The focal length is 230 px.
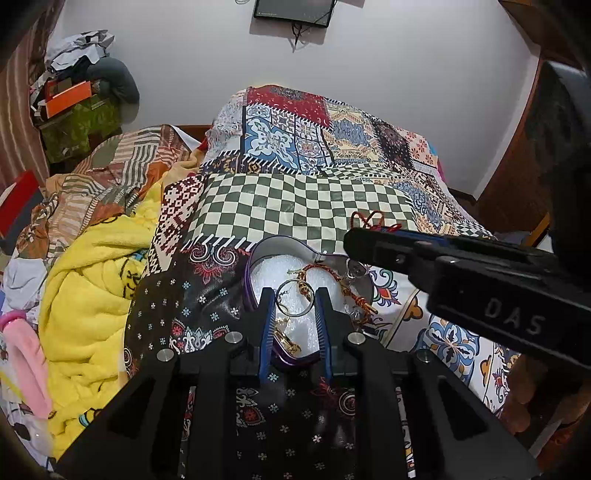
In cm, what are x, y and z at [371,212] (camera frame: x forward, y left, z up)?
(25.0, -8.5, 2.9)

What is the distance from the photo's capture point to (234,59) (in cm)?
94.8

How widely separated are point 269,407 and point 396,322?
129mm

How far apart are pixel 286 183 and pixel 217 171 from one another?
0.614 ft

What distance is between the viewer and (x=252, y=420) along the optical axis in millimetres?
113

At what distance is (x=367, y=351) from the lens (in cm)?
7.1

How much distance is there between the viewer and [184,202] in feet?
0.87

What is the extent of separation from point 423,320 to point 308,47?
1.37m

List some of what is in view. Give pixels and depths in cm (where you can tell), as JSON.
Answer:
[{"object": "thin silver ring", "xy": [293, 281]}, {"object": "yellow blanket", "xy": [92, 281]}, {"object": "purple heart-shaped box", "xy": [249, 267], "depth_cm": 15.9}, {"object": "wooden door", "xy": [517, 166]}]

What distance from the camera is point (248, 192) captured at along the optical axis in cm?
23.4

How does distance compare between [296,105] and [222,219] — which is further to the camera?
[296,105]

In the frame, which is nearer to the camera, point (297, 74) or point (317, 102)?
point (317, 102)

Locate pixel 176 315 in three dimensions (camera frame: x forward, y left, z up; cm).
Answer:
(15.5, 9.5, -6.2)

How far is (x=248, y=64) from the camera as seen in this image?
98.6 cm

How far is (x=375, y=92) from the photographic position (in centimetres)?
116.1

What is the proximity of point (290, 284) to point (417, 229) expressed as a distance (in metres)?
0.17

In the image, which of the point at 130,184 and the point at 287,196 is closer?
the point at 287,196

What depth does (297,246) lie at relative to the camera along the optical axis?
0.618 feet
